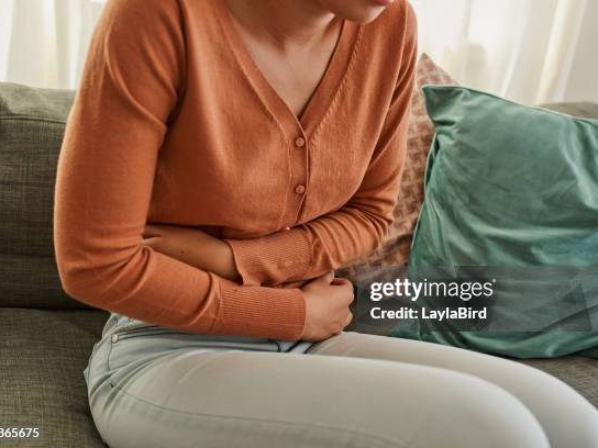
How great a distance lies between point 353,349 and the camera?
1096 millimetres

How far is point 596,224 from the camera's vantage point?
148 cm

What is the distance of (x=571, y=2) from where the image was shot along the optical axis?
2.32 metres

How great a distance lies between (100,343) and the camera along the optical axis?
1140 millimetres

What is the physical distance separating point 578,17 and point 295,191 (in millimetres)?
1658

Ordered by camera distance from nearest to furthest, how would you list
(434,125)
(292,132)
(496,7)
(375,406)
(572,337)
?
(375,406) → (292,132) → (572,337) → (434,125) → (496,7)

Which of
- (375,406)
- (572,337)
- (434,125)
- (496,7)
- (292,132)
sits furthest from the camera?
(496,7)

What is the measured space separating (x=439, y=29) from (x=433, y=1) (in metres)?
0.08

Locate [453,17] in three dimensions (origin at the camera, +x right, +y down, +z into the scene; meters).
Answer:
(0.44, -0.60, 2.19)

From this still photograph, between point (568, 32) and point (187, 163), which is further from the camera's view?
point (568, 32)

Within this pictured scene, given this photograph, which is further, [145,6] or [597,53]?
[597,53]

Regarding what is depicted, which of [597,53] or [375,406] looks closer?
[375,406]

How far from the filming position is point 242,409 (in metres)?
0.88

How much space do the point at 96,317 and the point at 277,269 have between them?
1.79 feet

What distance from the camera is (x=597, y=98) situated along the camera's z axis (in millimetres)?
2605

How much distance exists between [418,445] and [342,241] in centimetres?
42

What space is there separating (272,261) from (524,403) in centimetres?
38

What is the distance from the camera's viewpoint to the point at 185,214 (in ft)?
3.31

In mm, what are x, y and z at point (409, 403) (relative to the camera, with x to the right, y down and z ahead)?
(122, 199, 842)

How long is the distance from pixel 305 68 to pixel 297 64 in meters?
0.02

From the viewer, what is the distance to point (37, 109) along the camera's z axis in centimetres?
146

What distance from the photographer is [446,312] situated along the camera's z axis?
1554mm

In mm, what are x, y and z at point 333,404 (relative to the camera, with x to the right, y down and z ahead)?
(39, 203, 856)
